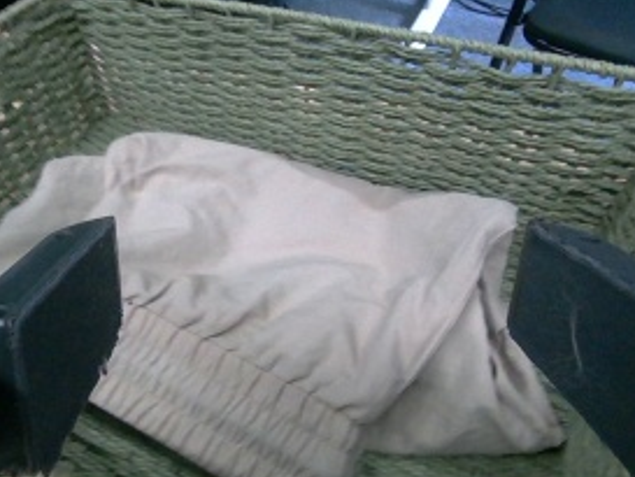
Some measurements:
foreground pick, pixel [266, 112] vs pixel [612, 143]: pixel [612, 143]
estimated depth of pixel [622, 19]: 0.852 metres
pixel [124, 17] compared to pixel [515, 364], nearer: pixel [515, 364]
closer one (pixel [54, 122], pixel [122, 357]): pixel [122, 357]
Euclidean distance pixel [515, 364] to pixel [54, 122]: 0.342 metres
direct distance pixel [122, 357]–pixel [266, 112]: 0.188 metres
